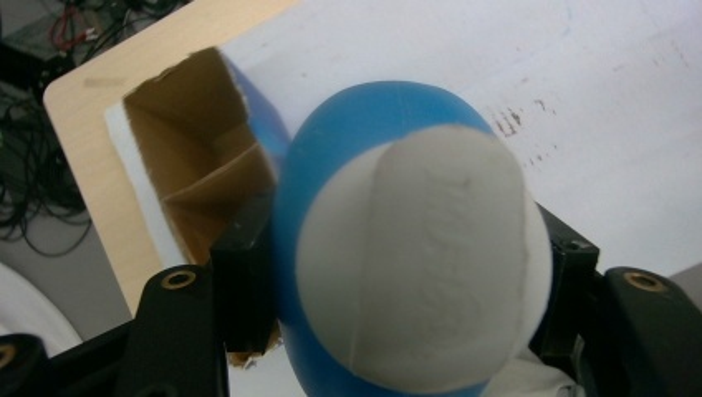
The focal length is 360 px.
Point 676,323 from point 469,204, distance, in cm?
It comes to 4.3 cm.
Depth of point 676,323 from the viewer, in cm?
It's 6.3 cm away.
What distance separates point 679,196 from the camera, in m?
Looks like 0.404 m.
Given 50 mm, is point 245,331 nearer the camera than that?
Nope.
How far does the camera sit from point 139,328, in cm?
I'd estimate 6.2 cm.
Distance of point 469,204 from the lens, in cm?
It's 6.1 cm away.
